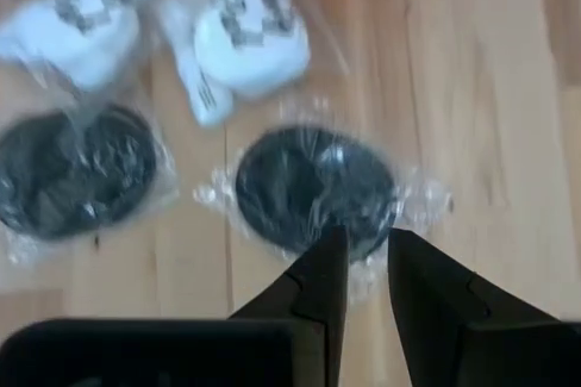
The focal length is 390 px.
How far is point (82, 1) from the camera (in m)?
0.21
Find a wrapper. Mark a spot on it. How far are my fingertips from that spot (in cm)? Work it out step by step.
Where the fingertips would meet: at (368, 240), depth ≈ 10.9 cm
Wrapper: at (311, 182), depth ≈ 23.0 cm
Ahead = object depth - fingertip depth = 23.0 - 10.9 = 12.1 cm
Right of the fingertips ≈ -2.2 cm
Down from the fingertips ≈ -1.4 cm
Distance = sqrt(ahead^2 + right^2 + down^2) = sqrt(12.1^2 + (-2.2)^2 + (-1.4)^2) = 12.4 cm
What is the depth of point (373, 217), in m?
0.23
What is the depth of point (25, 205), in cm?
21.4
